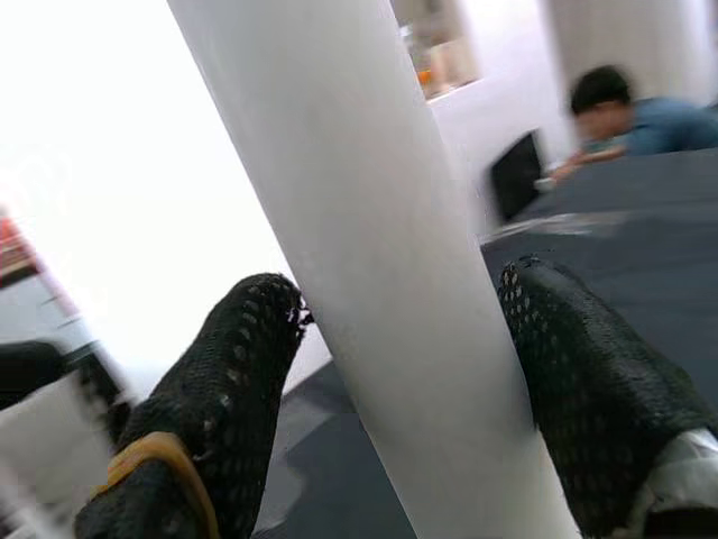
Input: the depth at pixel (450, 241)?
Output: Approximately 0.071m.
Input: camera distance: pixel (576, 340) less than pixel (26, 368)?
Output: yes
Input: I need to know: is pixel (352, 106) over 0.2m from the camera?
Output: no
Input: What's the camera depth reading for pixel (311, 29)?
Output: 0.062m, roughly.
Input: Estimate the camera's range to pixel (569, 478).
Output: Close to 0.069m.
